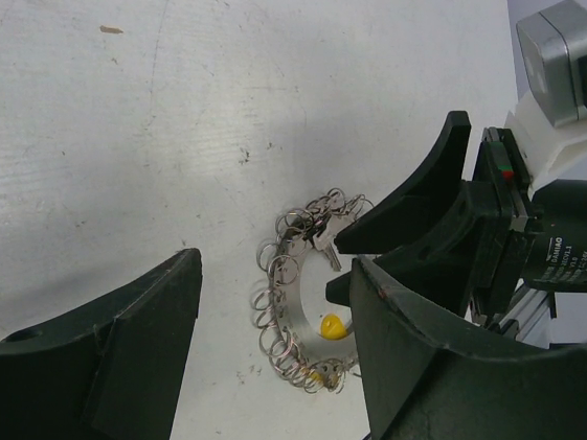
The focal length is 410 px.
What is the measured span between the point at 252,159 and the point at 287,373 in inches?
6.38

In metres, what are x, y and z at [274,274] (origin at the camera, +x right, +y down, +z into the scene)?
(-0.014, 0.040, 0.305)

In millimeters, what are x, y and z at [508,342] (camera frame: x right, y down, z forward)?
(39, 22, 74)

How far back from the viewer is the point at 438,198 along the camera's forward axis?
0.255 meters

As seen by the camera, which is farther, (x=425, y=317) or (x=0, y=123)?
(x=0, y=123)

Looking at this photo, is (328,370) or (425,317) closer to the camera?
(425,317)

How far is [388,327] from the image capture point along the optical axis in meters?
0.091

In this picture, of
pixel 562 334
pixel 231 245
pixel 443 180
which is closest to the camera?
pixel 443 180

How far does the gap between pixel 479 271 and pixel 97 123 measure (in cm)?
21.6

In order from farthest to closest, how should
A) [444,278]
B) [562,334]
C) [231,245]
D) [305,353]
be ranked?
[562,334], [305,353], [231,245], [444,278]

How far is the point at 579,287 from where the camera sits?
21.8cm

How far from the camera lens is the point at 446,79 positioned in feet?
1.710

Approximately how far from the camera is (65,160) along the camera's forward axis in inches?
8.20

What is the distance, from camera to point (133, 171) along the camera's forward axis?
233 mm

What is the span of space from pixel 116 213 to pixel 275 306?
5.26 inches

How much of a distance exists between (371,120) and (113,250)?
0.900ft

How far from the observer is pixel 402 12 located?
0.449m

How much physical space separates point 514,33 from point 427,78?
14.88 inches

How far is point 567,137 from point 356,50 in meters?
0.254

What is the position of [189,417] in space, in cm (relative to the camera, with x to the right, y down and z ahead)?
(-6.4, 12.2, 25.4)

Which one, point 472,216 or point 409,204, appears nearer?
point 472,216

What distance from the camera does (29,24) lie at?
7.81 inches

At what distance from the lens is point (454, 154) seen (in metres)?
0.240
